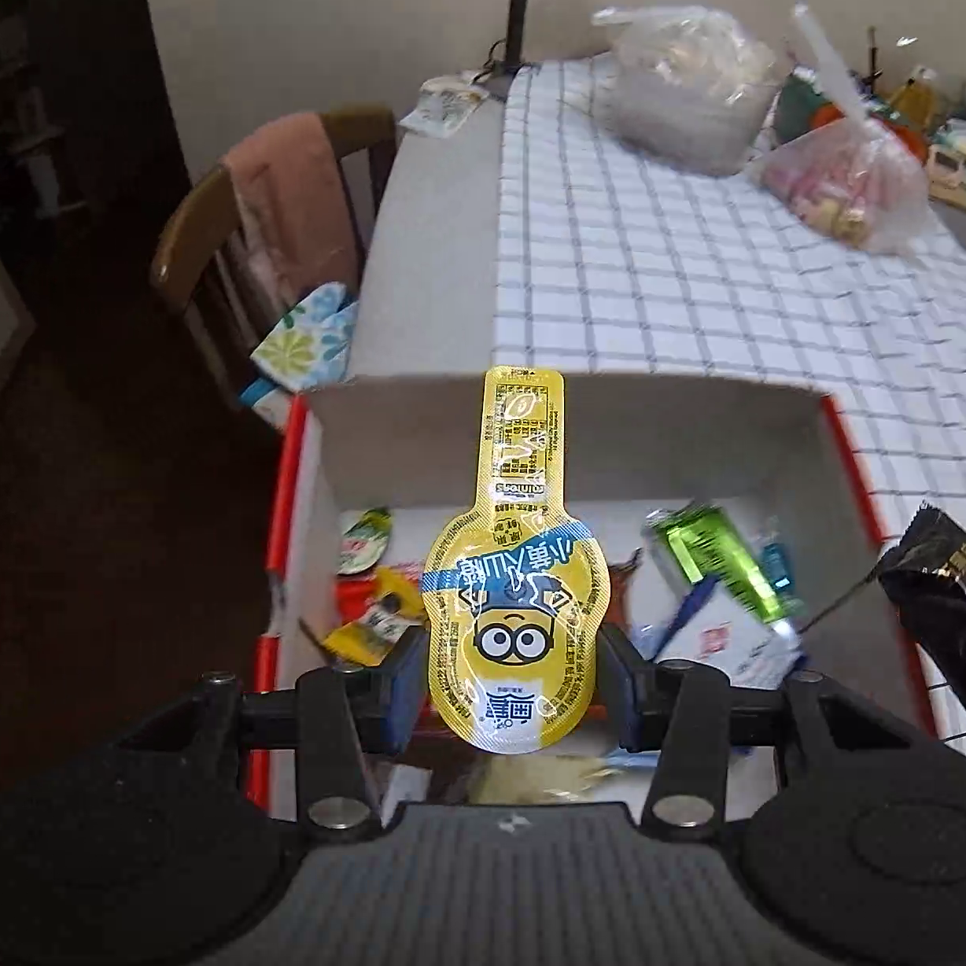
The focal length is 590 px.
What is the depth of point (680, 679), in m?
0.099
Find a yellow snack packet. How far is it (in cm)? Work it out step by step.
Pixel: (516, 579)
Endpoints: (433, 547), (608, 576)
Span in pixels = √((608 − 433)² + (576 − 547)²) = 177 px
Actual span ≈ 4.8 cm
Depth = focal length × actual span / span in pixels = 590 × 4.8 / 177 = 16.0 cm
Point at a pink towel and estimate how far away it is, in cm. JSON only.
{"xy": [293, 206], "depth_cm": 63.2}
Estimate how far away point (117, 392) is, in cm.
130.9
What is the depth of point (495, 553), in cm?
15.7
